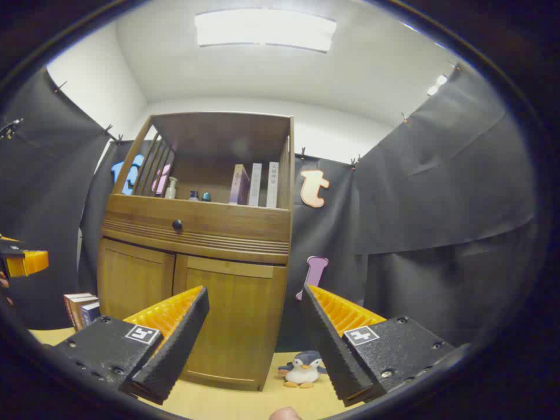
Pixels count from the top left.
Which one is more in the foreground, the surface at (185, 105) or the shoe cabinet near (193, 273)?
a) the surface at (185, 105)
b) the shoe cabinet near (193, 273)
b
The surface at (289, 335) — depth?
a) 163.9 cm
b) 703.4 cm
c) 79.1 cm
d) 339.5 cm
c
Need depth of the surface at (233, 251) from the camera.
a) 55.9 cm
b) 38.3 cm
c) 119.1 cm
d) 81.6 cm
b
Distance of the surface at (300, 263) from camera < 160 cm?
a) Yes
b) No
a
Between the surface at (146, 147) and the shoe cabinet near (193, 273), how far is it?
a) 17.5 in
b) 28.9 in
b
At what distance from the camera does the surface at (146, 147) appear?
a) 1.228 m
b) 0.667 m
b
